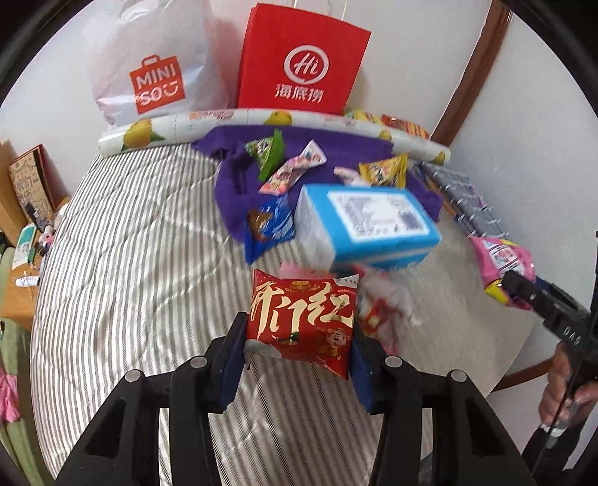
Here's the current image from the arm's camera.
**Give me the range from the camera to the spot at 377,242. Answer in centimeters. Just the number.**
19.9

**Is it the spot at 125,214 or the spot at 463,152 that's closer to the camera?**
spot at 125,214

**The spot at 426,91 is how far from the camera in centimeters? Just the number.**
48.2

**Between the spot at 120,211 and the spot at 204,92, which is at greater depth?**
spot at 204,92

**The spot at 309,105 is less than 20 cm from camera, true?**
no

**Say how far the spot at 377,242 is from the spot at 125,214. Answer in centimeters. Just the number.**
28.9

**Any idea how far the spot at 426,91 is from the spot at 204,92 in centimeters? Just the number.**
64.4

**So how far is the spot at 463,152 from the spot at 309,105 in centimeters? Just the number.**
58.7

